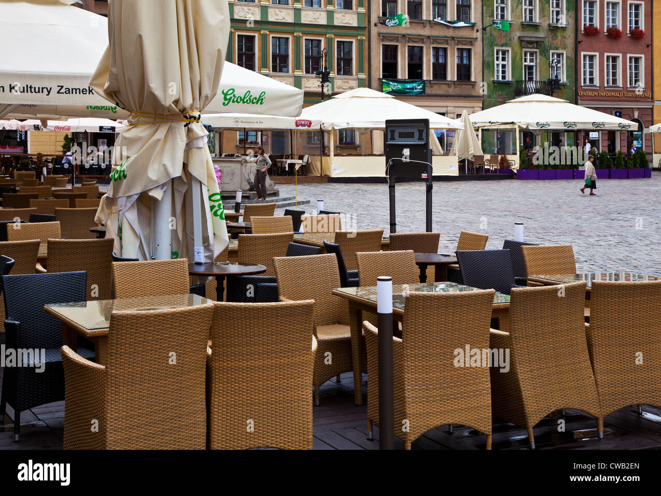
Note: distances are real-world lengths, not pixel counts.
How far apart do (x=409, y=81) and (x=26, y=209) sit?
36397 mm

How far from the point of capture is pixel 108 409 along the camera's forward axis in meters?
3.79

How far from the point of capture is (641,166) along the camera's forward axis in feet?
127

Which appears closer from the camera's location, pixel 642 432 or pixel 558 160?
pixel 642 432

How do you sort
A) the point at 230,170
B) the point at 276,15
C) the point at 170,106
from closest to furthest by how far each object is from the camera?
the point at 170,106 → the point at 230,170 → the point at 276,15

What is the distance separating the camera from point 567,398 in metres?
4.93

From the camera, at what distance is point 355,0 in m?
43.5

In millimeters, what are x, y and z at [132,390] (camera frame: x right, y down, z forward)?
(-875, 631, 3844)

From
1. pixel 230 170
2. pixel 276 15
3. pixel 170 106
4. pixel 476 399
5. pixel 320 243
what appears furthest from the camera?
pixel 276 15

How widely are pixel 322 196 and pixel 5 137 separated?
23.5m

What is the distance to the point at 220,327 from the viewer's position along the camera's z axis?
4.10 m

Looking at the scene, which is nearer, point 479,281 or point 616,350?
point 616,350

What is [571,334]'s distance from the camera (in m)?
4.96

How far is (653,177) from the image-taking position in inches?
1572

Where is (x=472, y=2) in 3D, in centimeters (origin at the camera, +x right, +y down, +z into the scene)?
(747, -1296, 4598)

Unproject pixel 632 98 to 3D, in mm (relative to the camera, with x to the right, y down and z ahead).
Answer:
(17294, -8572, 49942)

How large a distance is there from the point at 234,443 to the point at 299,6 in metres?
40.4

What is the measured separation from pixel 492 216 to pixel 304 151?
22.1 meters

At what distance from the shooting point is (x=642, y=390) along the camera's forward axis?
5180 mm

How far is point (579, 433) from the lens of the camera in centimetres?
507

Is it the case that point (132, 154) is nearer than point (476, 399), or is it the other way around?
point (476, 399)

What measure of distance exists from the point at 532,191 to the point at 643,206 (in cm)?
679

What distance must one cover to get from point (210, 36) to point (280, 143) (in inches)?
1367
